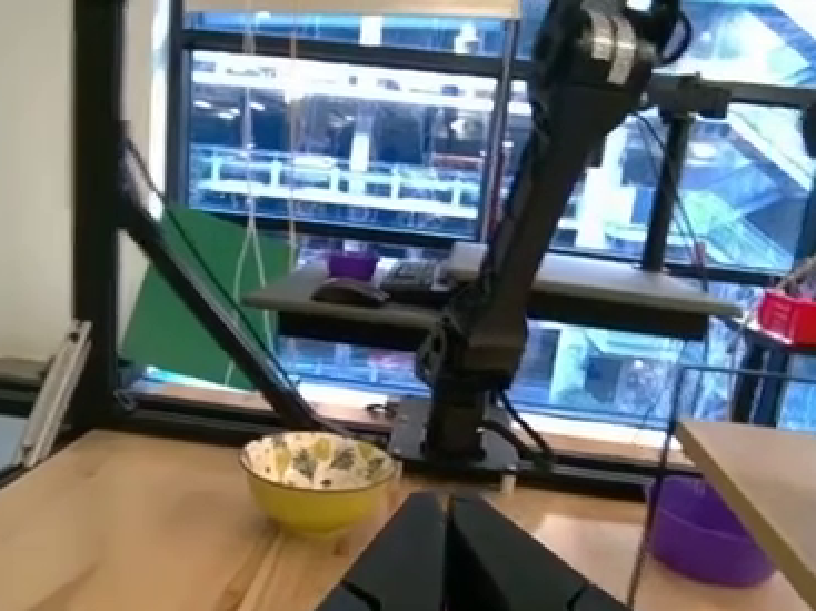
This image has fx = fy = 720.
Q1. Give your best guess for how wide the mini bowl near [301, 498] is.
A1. That'd be about 11 centimetres.

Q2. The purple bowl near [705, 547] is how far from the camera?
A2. Somewhere near 55 centimetres.

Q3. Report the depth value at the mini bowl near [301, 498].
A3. 53 centimetres from the camera.

